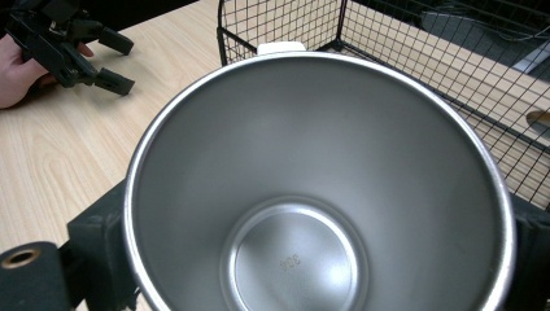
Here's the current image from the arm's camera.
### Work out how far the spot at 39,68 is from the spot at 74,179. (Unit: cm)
14.0 centimeters or so.

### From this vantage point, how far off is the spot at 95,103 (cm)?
Approximately 35.9 centimeters.

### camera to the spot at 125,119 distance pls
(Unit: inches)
Around 13.4 inches.

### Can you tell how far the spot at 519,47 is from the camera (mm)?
Estimated at 1472 millimeters.

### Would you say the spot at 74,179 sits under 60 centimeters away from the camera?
Yes.

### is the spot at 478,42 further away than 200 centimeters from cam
No.

